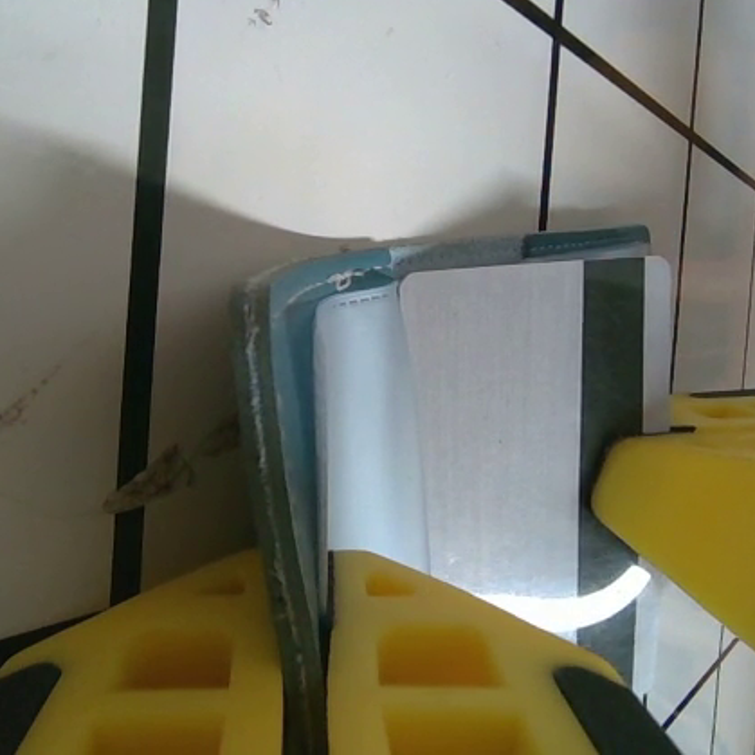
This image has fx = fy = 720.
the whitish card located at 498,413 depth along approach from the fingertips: 1.3 inches
